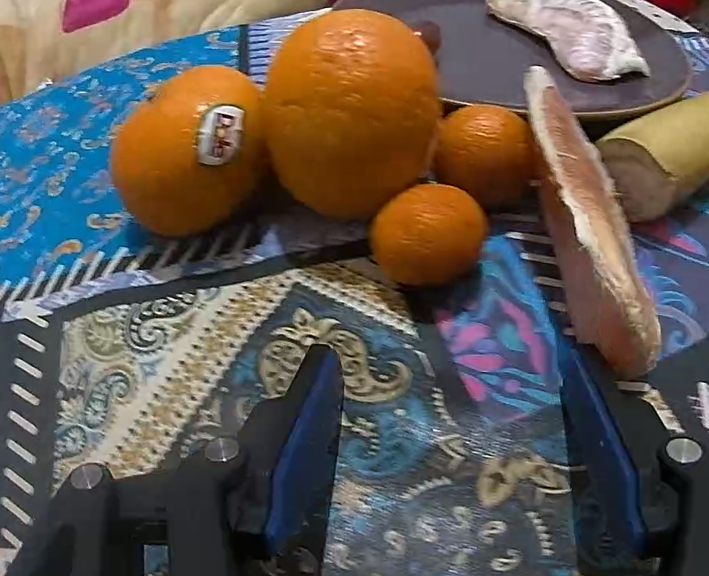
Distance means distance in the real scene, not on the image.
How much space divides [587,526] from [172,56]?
30.1 centimetres

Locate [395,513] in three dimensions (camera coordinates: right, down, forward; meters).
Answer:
(0.008, 0.054, 0.108)

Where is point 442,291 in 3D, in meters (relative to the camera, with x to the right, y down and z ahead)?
(0.027, 0.001, 0.146)

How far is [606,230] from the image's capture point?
108mm

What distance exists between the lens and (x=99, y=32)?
1.346 feet

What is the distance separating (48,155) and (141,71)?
76mm

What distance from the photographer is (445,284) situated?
0.148 m

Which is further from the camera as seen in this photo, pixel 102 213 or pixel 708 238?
pixel 102 213

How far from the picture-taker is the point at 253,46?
0.257 m

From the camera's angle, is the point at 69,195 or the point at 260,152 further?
the point at 69,195

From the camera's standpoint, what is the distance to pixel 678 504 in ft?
0.197

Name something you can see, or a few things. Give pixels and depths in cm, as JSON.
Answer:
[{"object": "brown plate", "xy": [478, 53], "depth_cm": 22.5}, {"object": "pink pomelo wedge", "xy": [593, 228], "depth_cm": 10.7}, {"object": "sticker", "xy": [221, 135], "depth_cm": 13.6}]

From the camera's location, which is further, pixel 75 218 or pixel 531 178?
pixel 75 218

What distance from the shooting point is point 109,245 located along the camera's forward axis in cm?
17.0

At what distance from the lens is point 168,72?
245 millimetres

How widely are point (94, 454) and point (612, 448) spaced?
13.2 centimetres

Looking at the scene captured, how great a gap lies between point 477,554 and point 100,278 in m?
0.147

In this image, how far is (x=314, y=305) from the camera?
0.147 m
